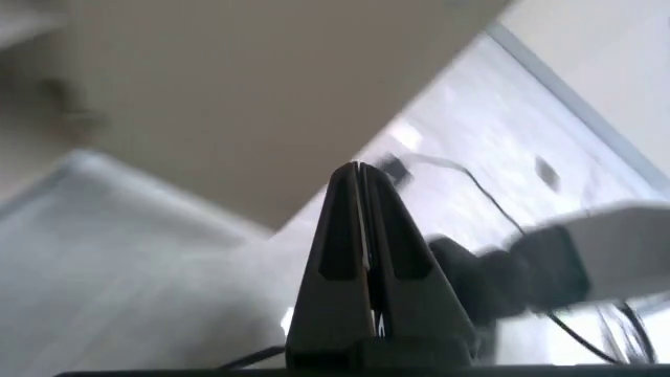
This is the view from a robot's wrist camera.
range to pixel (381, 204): 91 mm
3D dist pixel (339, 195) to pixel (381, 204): 12 mm
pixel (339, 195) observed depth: 95 mm
